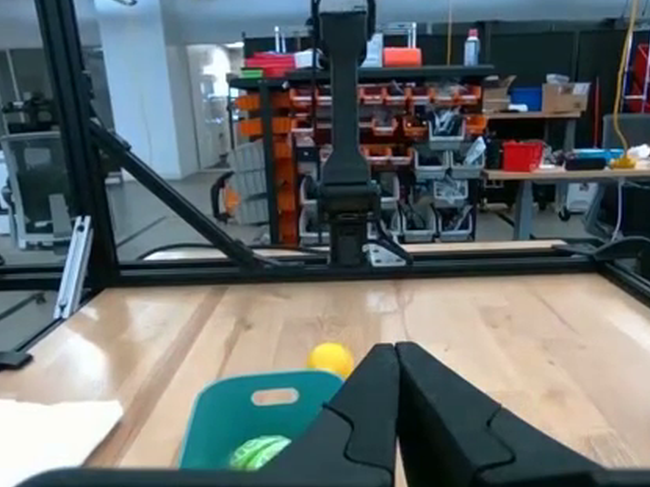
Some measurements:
How far forward along the approach axis does the white sheet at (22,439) sit relative to the gripper's fingertips?
A: 320 millimetres
B: 216 millimetres
Answer:
B
How far do I need to slide sideways to line up with the white sheet?
A: right: 254 millimetres
B: left: 254 millimetres
Answer:
B
For the tool to point directly at the white sheet, does it move up or down in the camera picture?
A: up
B: down
Answer:
B
